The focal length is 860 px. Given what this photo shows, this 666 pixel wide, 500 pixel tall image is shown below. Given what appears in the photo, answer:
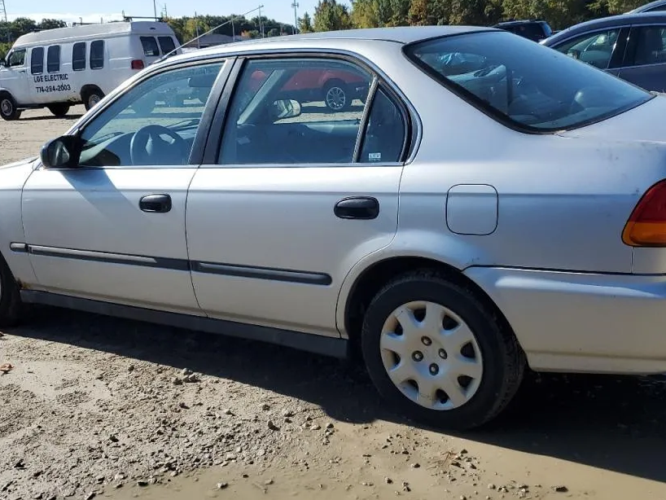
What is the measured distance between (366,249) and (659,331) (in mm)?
1170

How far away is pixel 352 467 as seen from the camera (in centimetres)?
337

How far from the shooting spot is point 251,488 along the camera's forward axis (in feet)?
10.8

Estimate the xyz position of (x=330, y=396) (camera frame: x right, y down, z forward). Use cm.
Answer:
(-1, 69, 406)

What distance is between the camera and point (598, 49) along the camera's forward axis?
29.3 feet

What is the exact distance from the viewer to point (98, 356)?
479 centimetres

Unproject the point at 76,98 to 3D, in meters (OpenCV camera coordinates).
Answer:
(-6.62, -3.92, 22.37)

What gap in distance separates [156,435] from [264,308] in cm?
73

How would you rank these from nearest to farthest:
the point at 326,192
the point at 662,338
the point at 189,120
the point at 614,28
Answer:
the point at 662,338
the point at 326,192
the point at 189,120
the point at 614,28

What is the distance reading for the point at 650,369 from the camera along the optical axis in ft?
10.2

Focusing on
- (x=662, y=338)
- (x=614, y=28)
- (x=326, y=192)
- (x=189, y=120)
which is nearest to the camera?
(x=662, y=338)

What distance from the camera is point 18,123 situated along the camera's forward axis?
76.1 feet

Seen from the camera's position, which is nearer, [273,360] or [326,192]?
[326,192]

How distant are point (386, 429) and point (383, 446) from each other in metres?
0.16

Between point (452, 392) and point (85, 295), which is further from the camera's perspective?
point (85, 295)

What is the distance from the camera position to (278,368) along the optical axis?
4431 millimetres

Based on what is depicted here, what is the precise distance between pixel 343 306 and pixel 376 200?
1.65 ft

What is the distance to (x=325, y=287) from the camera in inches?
145

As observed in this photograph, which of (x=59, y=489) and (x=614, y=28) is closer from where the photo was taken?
(x=59, y=489)

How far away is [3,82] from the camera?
78.3ft

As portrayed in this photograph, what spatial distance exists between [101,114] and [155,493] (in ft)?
7.27

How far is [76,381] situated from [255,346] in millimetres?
952

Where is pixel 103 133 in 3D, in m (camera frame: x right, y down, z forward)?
(-1.22, -0.62, 4.63)
